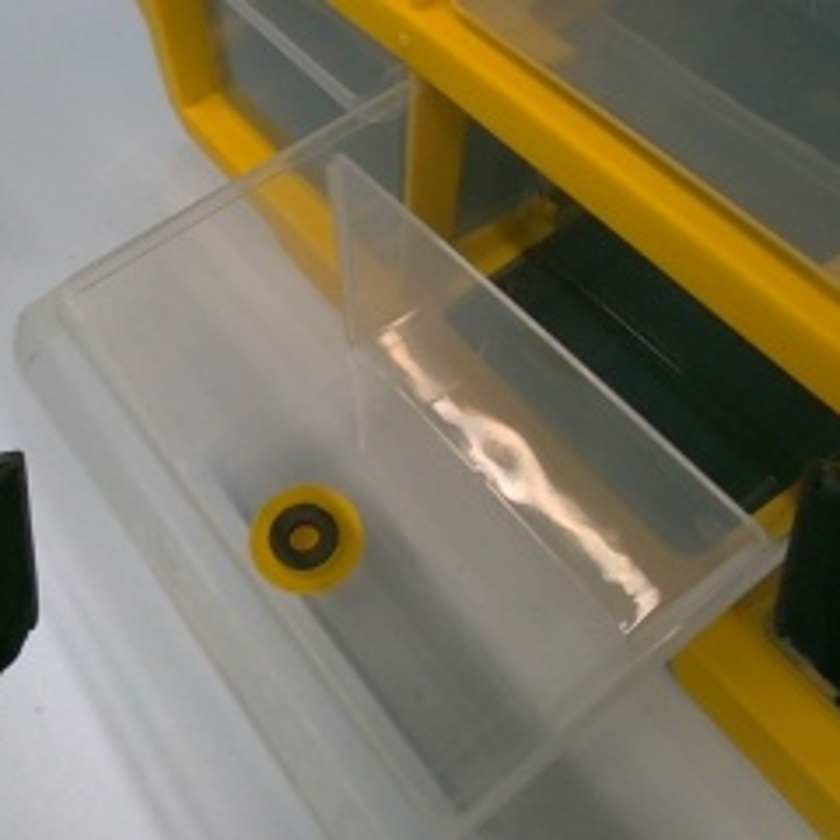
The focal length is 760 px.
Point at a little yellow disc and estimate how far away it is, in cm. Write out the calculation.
Position in the image: (306, 537)
Opposite edges: (257, 514), (354, 563)
Size in pixels = sqrt((354 - 257)^2 + (563 - 514)^2) = 109 px
Actual size ≈ 2.7 cm
Depth = focal length * actual size / size in pixels = 760 * 2.7 / 109 = 18.8 cm
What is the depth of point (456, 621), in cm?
21.2
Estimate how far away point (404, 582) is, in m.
0.218
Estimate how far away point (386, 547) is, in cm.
22.3
